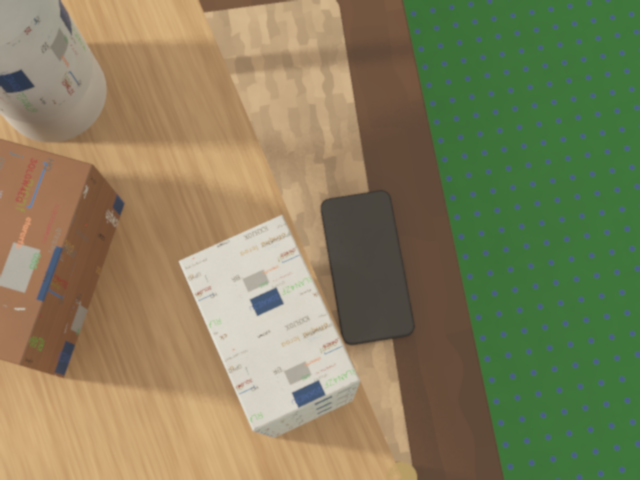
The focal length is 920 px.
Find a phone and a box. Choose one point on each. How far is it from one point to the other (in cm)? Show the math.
Phone: pixel (367, 268), depth ≈ 95.6 cm
Box: pixel (271, 328), depth ≈ 45.7 cm
Difference across the image ≈ 7.5 cm
Depth difference = 95.6 − 45.7 = 49.9 cm
Total distance = √(difference across the image² + depth difference²) = √(7.5² + 49.9²) = 50.5 cm
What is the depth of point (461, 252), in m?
1.675
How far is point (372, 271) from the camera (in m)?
0.955
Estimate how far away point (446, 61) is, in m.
1.761
